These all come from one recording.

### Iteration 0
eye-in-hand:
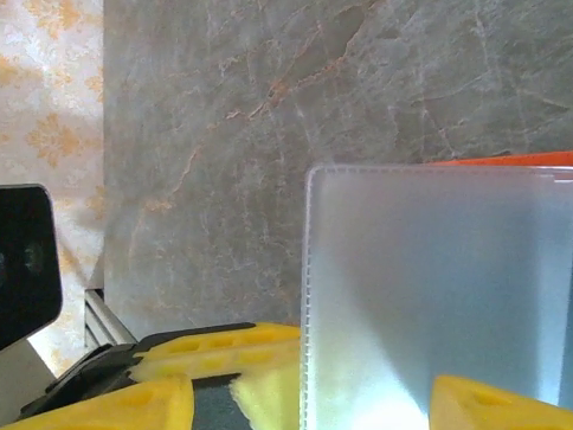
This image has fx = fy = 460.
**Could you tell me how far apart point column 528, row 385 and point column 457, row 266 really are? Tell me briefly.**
roughly 30 millimeters


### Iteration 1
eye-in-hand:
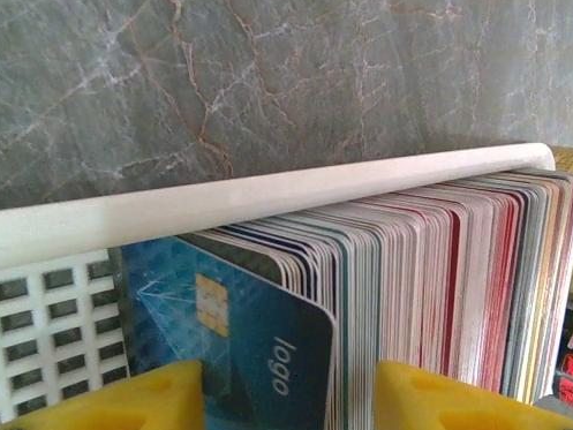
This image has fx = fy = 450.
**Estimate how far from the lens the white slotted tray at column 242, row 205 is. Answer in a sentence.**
It's roughly 94 millimeters from the lens.

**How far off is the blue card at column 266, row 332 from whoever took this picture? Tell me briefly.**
78 millimeters from the camera.

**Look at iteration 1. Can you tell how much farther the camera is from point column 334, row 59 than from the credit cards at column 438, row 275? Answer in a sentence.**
It's 38 millimeters deeper.

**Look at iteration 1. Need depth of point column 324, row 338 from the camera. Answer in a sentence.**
I'd say 71 millimeters.

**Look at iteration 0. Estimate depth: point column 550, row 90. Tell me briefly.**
Looks like 105 millimeters.

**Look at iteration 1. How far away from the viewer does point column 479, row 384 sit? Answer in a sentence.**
It's 126 millimeters away.

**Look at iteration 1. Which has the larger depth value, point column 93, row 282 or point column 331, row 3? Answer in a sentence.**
Point column 331, row 3 lies farther out.

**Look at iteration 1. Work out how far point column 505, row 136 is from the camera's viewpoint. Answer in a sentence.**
I'd say 214 millimeters.

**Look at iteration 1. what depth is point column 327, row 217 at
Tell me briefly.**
Approximately 100 millimeters.

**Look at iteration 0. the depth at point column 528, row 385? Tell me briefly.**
Approximately 93 millimeters.

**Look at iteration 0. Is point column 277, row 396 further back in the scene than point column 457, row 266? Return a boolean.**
true

